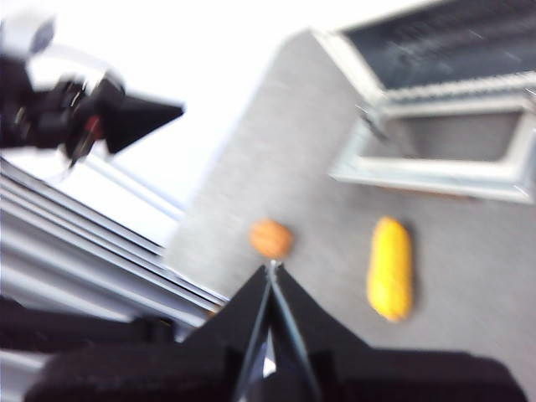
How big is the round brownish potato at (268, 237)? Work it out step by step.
True size: about 7.6 cm
Endpoints: (251, 229), (290, 248)
Size in pixels = sqrt((290 - 251)^2 + (248 - 229)^2) = 43 px
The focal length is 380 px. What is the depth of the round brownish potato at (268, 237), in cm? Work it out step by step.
Depth = focal length * true size / size in pixels = 380 * 7.6 / 43 = 67.2 cm
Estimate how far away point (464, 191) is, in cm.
47.7
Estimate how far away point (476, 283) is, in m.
0.433
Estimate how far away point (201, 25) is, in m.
1.312
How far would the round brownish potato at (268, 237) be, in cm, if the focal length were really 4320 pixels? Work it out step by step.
Depth = focal length * true size / size in pixels = 4320 * 7.6 / 43 = 763.5 cm
